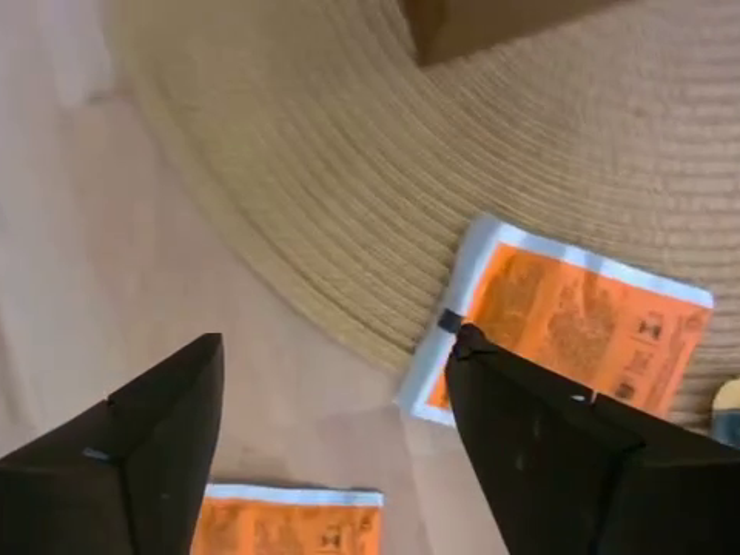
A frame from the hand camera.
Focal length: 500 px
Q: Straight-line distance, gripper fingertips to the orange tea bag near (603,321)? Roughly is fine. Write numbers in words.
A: Nine centimetres.
